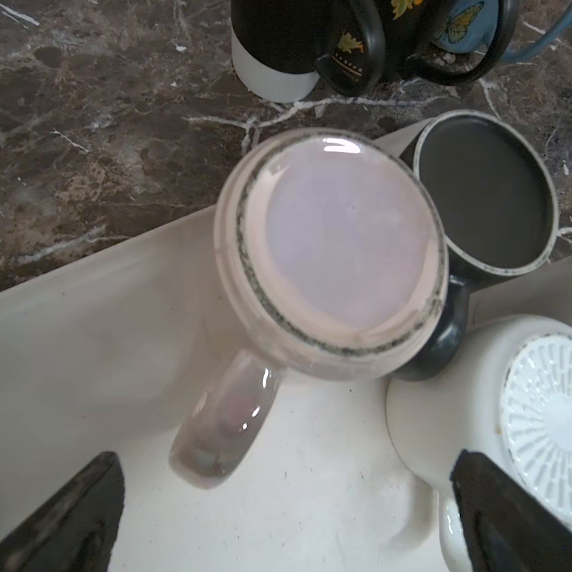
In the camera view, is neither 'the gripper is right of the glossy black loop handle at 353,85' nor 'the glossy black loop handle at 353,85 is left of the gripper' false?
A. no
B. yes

A

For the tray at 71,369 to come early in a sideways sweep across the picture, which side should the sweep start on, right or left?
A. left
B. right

A

